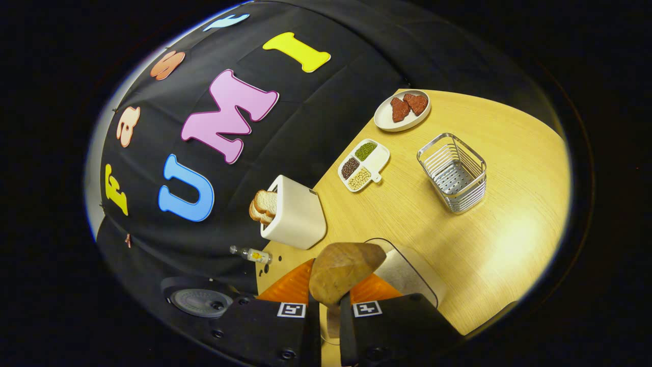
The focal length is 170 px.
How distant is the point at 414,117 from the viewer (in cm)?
37.3

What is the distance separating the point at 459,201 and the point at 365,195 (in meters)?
0.25

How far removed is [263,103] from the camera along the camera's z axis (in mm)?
532

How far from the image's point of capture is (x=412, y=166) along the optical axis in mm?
335

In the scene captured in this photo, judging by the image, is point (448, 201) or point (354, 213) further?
point (354, 213)

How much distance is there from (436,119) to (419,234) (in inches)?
12.62

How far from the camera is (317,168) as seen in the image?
0.72m

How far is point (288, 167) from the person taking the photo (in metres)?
0.68

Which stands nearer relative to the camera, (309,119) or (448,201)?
(448,201)

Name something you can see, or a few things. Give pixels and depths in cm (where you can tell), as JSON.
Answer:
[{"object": "wooden table", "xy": [510, 229]}, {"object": "rice container", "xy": [407, 270], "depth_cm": 21.7}, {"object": "wire chopstick holder", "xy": [453, 171]}, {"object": "small bottle", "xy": [249, 253], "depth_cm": 58.7}, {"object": "white toaster", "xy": [295, 211], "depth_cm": 40.9}]

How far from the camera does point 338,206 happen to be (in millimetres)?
480

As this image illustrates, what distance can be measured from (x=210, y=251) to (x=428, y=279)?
99.2 centimetres

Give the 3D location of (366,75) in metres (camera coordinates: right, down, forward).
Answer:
(0.189, -0.606, 0.600)

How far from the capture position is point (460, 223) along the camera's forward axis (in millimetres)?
197

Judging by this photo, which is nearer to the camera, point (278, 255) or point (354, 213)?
point (354, 213)

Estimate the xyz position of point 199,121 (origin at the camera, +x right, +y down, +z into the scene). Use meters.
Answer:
(-0.514, -0.302, 0.458)

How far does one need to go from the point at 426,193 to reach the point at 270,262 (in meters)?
0.69

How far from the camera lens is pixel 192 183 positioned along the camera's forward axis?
543mm
